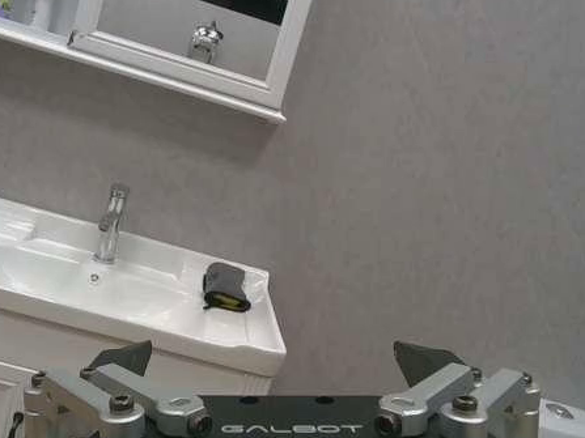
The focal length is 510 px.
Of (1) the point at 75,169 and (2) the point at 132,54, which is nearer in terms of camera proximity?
(2) the point at 132,54

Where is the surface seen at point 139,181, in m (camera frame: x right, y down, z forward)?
(-0.376, -0.093, 1.234)

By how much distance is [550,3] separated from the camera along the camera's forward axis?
4.133 ft

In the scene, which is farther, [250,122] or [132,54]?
[250,122]

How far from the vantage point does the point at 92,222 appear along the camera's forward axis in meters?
1.237

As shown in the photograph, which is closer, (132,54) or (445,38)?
(132,54)

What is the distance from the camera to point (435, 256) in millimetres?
1334

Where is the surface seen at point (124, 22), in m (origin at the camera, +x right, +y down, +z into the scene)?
(-0.370, -0.434, 1.113)

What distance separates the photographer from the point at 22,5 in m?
1.116

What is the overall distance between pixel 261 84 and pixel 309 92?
0.140 meters

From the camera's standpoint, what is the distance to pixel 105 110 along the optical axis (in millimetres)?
1198

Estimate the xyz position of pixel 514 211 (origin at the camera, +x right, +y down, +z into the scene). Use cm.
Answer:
(55.6, -1.9, 133.6)

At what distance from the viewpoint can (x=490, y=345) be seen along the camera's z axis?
54.61 inches

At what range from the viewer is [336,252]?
1.306m

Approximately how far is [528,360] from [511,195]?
1.468 ft

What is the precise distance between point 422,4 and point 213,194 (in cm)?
66.1

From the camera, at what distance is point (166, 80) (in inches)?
42.80

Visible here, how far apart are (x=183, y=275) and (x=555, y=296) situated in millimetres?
961

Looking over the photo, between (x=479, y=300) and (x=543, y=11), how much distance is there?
715 millimetres

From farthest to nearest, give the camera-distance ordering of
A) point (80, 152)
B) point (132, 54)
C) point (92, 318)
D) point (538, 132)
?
point (538, 132) > point (80, 152) > point (132, 54) > point (92, 318)

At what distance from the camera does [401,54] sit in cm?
124.6

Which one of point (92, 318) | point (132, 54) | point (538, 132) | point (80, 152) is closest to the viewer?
point (92, 318)

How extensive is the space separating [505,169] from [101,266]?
1013 millimetres
